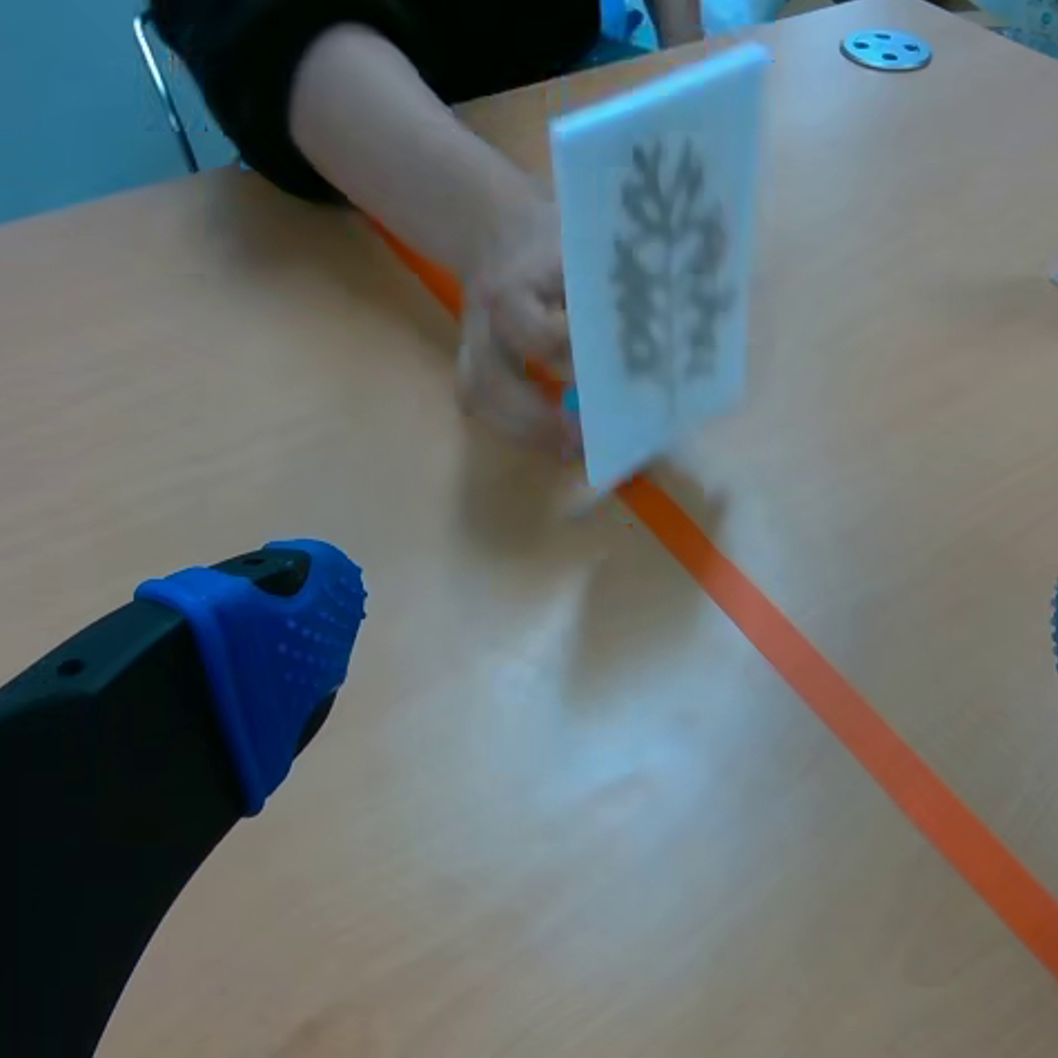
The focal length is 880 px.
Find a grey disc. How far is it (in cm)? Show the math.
Position in the image: (883, 50)
Edge pixels: (843, 50), (932, 50)
Span in the image = 932 - 843 = 89 px
Real span ~ 7.7 cm
Depth = focal length * real span / span in the image = 880 * 7.7 / 89 = 76.1 cm
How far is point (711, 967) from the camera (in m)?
0.282
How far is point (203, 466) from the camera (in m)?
0.411
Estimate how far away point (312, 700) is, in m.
0.104
